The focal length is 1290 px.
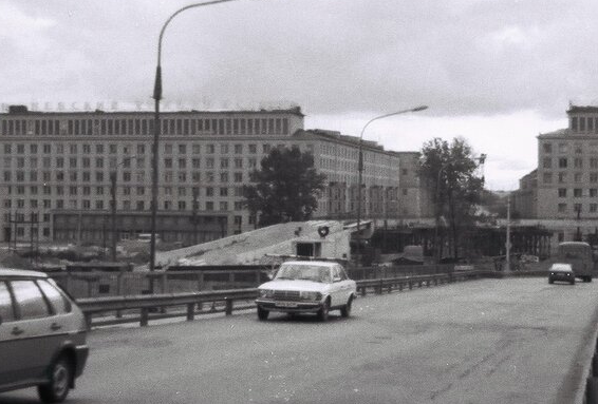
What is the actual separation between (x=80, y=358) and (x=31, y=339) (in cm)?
112

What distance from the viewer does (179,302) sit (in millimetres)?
28940

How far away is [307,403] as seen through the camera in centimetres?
1404

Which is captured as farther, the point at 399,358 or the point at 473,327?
the point at 473,327

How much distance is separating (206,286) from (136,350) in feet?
86.5

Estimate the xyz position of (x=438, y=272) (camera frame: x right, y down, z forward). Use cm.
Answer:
(814, 412, 7446)

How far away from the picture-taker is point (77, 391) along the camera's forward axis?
1468 centimetres

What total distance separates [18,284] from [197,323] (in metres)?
16.7

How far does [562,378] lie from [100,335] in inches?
383

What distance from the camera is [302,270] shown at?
32645 millimetres

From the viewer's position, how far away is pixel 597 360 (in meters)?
14.4

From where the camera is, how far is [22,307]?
12.7 metres

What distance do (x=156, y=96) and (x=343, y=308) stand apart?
7.22 m

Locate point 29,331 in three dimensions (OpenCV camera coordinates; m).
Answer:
(-2.61, 1.26, 12.72)

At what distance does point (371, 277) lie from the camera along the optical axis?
64.8 metres

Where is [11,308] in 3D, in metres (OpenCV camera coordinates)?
(-2.73, 1.02, 12.48)

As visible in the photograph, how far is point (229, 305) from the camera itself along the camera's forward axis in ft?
111

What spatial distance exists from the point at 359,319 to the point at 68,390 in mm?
19393

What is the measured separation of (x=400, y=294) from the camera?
5314cm

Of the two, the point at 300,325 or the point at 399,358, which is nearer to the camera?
the point at 399,358
